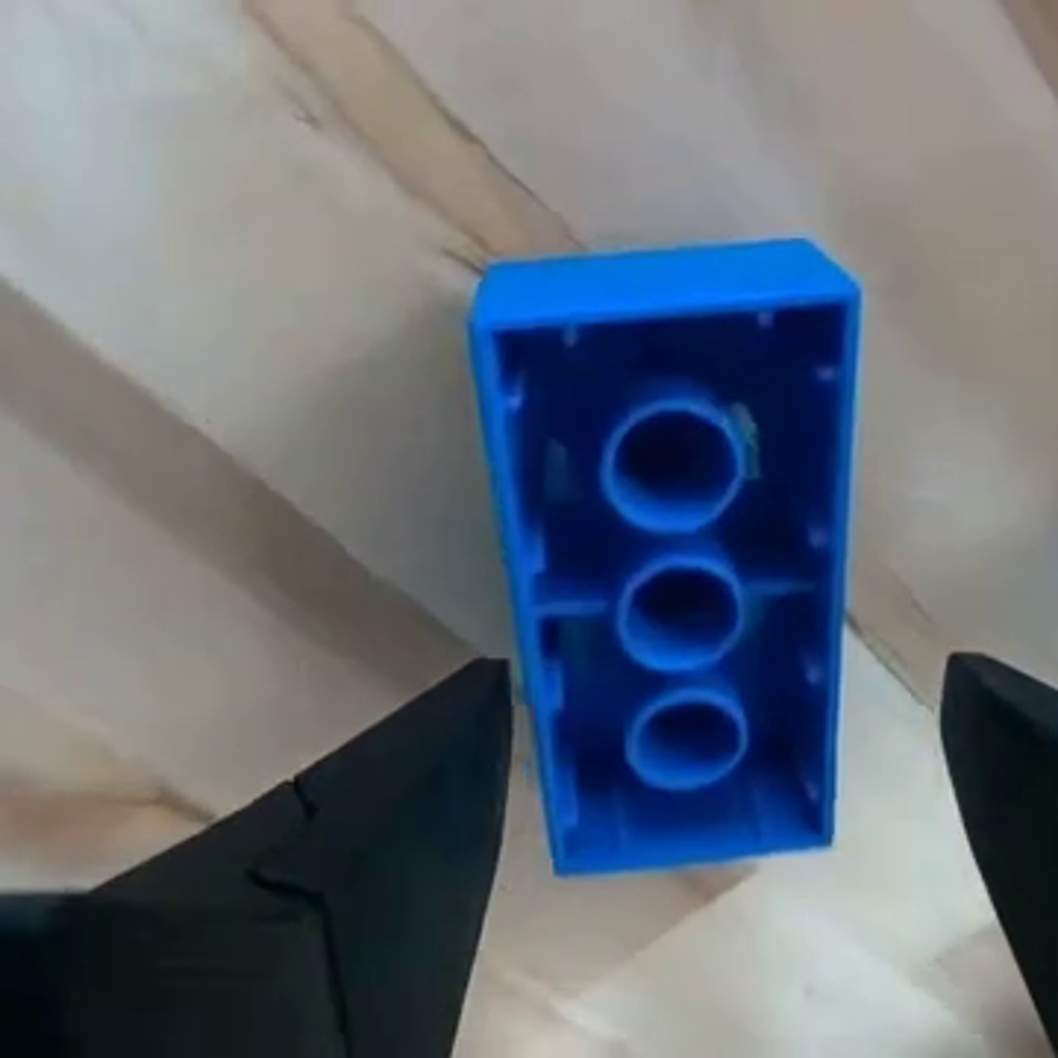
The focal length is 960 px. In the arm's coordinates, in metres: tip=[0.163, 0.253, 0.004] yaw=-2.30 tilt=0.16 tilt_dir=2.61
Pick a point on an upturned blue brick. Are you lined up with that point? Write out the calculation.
Upturned blue brick: at (668, 553)
Where the gripper would land: (740, 693)
Gap right in the picture ≈ -0.009 m
Gap up in the picture ≈ 0.022 m
Picture right, in the arm's axes = (cos(yaw), sin(yaw)) = (cos(-2.30), sin(-2.30)) = (-0.666, -0.746)
Picture up, in the arm's axes = (-sin(yaw), cos(yaw)) = (0.746, -0.666)
Move = gap right * picture right + gap up * picture up = -0.009 * (-0.666, -0.746) + 0.022 * (0.746, -0.666) = (0.022, -0.008) m
Target = tip + move = (0.163, 0.253) + (0.022, -0.008) = (0.185, 0.245) m
Length of the move = sqrt(0.022^2 + (-0.008)^2) = 0.023 m
Lined up (within 0.02 m)? 0.023 >= 0.02, so no
